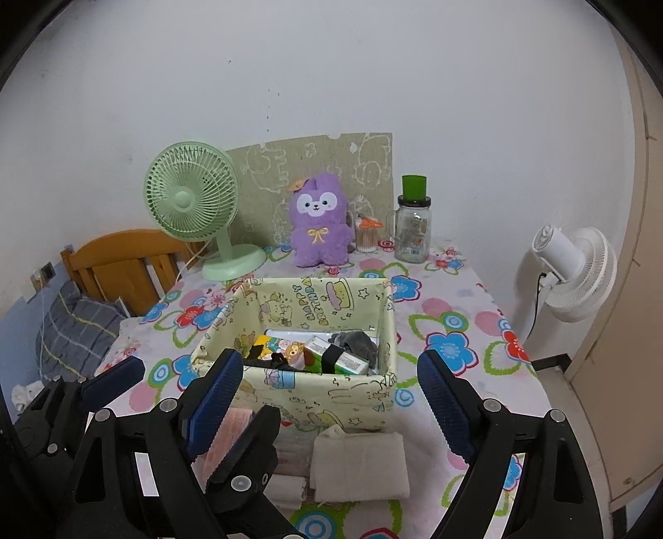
> What's the range from the camera to the green carton at (335, 360)?
Approximately 25.4 centimeters
> Distance from the folded white cloth at (357, 462) to the pale yellow fabric box at (320, 398)?
Approximately 7.2 centimeters
> The pale yellow fabric box at (320, 398) and the spot at pixel (243, 240): which of them is farther from the lens?
The spot at pixel (243, 240)
> what is distance of the purple plush toy at (320, 225) to the camera
Approximately 53.5 centimeters
> Is the spot at pixel (119, 303) more remote from the camera than the cotton-swab pot at (367, 235)? Return a boolean.
True
> From the camera's point of view, which is nearer: the folded white cloth at (357, 462) or the grey cloth at (356, 343)?
The folded white cloth
> What's the camera depth reading for the spot at pixel (494, 234)?
Approximately 62.3 centimeters
> What's the camera depth reading for the spot at pixel (189, 177)?
Approximately 39.2 centimeters
